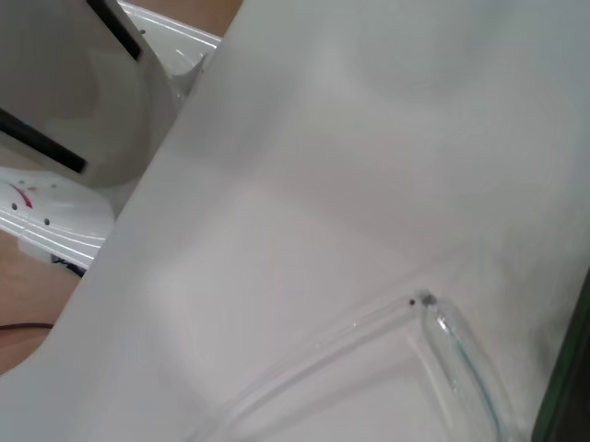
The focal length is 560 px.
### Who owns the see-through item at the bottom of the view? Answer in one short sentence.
I can't tell who owns it from the photo.

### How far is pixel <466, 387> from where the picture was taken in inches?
Approx. 10.0 inches

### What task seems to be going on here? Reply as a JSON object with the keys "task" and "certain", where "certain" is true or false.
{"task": "possibly handling a clear object on a white surface", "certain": false}

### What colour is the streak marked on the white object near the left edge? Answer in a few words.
Red or pink

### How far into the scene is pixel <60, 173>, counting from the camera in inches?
Approx. 24.4 inches

